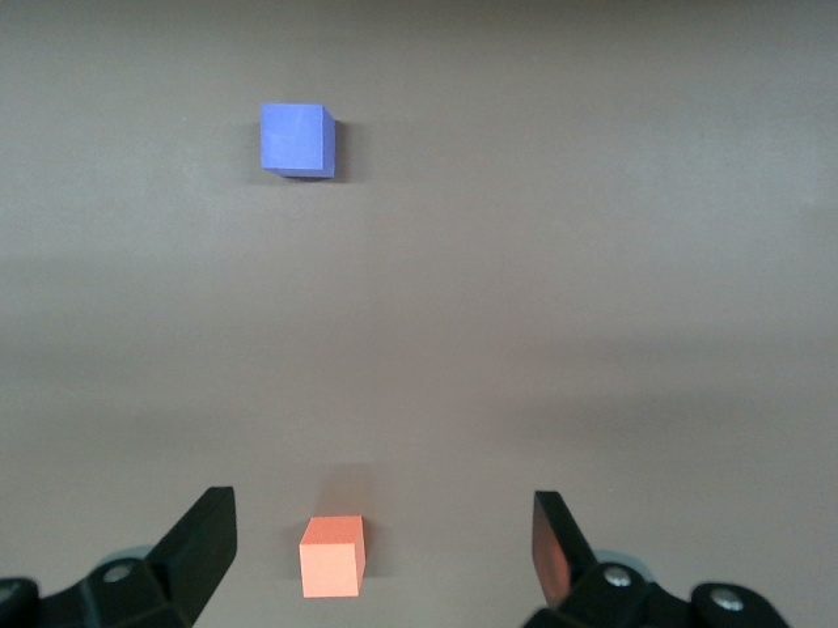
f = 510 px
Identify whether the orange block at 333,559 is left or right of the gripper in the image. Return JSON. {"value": "left"}
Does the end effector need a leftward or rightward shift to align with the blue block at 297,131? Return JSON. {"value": "left"}
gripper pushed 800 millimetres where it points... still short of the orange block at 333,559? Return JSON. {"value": false}
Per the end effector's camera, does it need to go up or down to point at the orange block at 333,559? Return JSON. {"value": "down"}
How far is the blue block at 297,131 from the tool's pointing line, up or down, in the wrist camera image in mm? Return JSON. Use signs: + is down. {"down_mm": -197}
